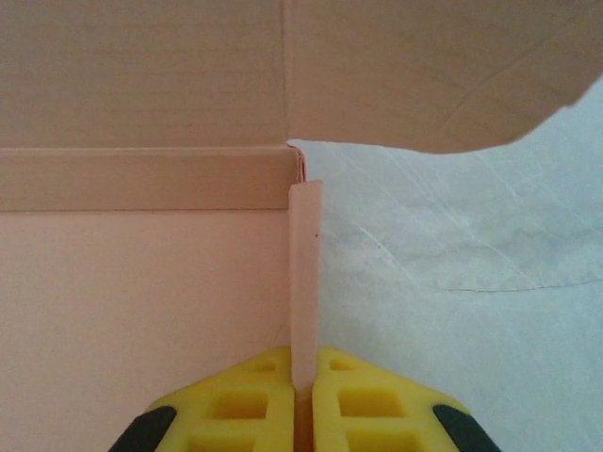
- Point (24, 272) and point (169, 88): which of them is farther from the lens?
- point (24, 272)
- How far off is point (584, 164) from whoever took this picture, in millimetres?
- ~119 millimeters
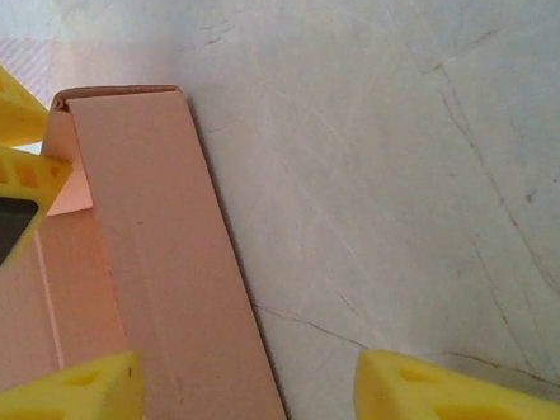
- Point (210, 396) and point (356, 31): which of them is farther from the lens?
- point (210, 396)
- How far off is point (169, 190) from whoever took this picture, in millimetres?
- ~144 millimeters
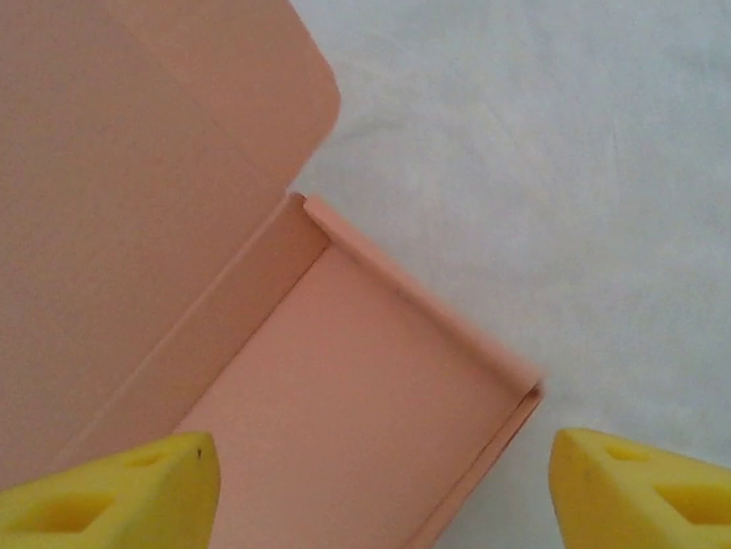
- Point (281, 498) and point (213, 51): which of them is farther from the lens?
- point (281, 498)
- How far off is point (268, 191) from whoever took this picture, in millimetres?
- ~173 millimeters
